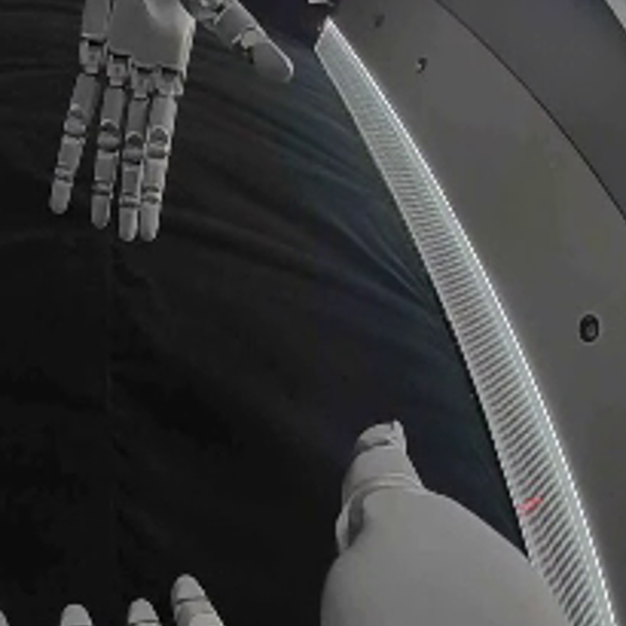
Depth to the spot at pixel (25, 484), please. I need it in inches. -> 19.2
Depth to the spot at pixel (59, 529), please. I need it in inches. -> 18.9
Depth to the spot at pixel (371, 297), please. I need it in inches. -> 54.1
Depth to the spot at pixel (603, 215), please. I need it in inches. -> 50.8
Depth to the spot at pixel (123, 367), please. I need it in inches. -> 28.0
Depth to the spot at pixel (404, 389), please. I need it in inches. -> 48.7
